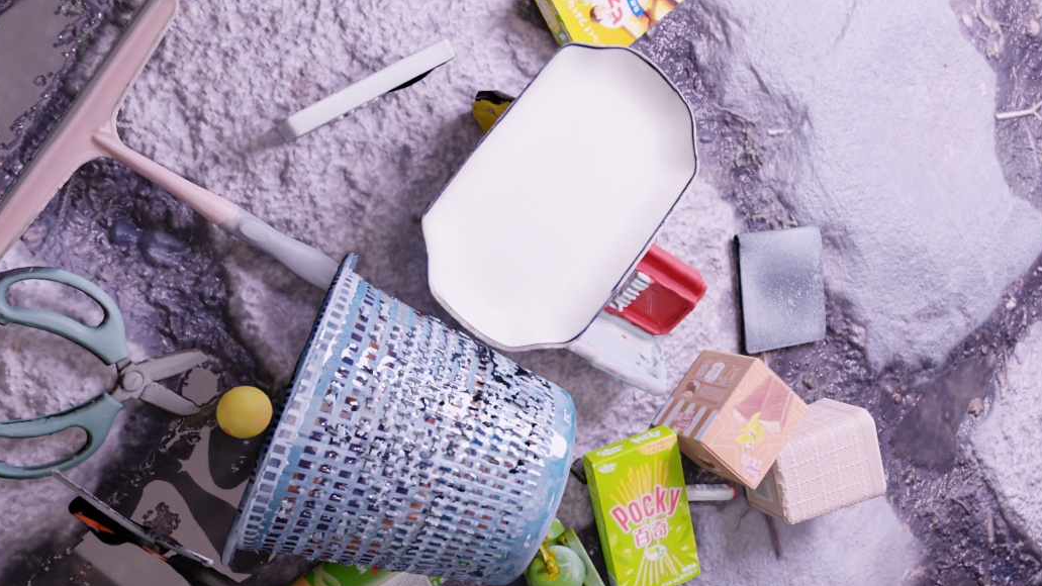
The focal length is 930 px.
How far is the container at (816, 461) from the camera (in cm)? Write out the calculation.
Edges: (746, 487), (886, 487)
Actual span ≈ 13.7 cm
Span in the image = 886 - 746 = 140 px
Depth = focal length × actual span / span in the image = 930 × 13.7 / 140 = 91.0 cm
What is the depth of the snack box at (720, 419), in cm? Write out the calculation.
Edges: (680, 380), (781, 449)
Actual span ≈ 11.5 cm
Span in the image = √((781 - 680)² + (449 - 380)²) = 122 px
Depth = focal length × actual span / span in the image = 930 × 11.5 / 122 = 87.7 cm
